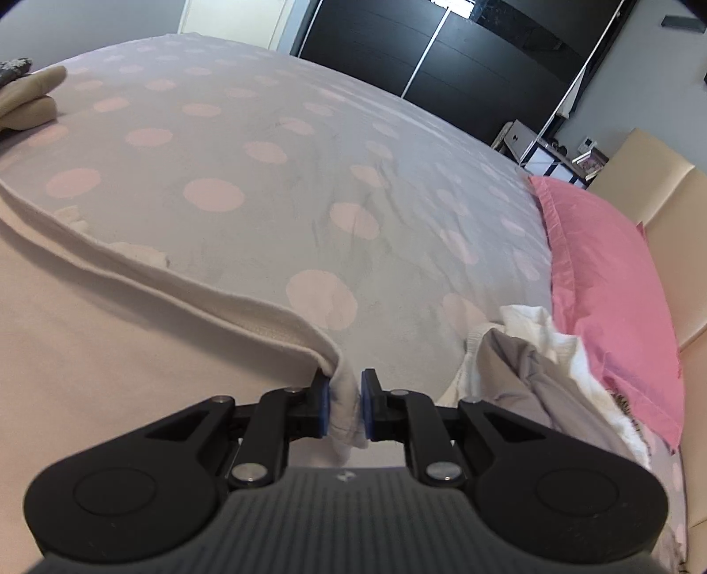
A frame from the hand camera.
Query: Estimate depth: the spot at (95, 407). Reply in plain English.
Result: The spot at (95, 407) lies at roughly 17.0 centimetres from the camera.
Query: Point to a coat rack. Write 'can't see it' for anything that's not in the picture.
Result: can't see it
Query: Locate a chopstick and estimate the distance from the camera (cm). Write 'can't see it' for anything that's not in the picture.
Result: can't see it
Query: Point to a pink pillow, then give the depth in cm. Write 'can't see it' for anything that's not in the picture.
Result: (609, 282), 48.9 centimetres
